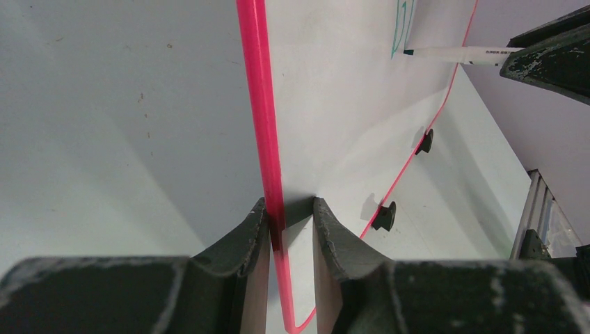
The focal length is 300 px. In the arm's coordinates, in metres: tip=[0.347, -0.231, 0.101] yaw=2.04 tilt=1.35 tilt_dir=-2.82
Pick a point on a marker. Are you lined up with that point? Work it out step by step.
Marker: at (467, 55)
Going straight down, the gripper lands at: (224, 239)
Error right in the image: about 0.080 m
Error up in the image: about 0.087 m
Image right, in the arm's axes = (cos(yaw), sin(yaw)) = (cos(2.04), sin(2.04)) = (-0.452, 0.892)
Image up, in the arm's axes = (-sin(yaw), cos(yaw)) = (-0.892, -0.452)
Move = error right * image right + error up * image up = 0.080 * (-0.452, 0.892) + 0.087 * (-0.892, -0.452) = (-0.114, 0.032) m
Goal = tip + move = (0.347, -0.231) + (-0.114, 0.032) = (0.233, -0.199) m
Length of the move = sqrt((-0.114)^2 + 0.032^2) = 0.118 m
Lined up (within 0.02 m)? 0.118 >= 0.02, so no
